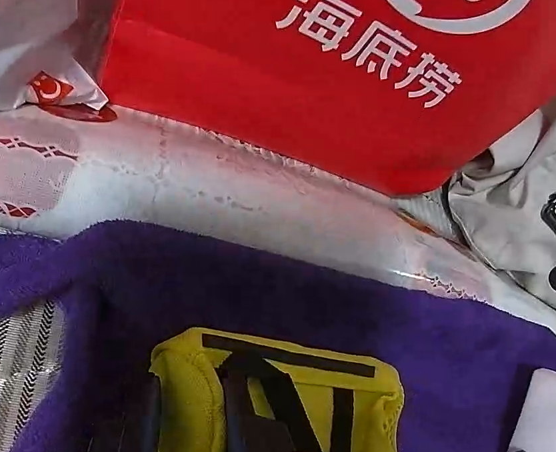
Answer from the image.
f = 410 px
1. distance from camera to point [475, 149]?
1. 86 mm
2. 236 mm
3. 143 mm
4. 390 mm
2
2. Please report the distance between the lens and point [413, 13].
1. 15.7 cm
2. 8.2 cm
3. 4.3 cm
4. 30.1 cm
1
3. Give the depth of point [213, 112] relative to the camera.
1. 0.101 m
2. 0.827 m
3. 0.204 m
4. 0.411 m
3
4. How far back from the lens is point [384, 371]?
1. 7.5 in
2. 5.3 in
2
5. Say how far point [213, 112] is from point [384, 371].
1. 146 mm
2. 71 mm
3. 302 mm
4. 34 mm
1
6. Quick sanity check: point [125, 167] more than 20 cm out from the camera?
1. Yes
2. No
2
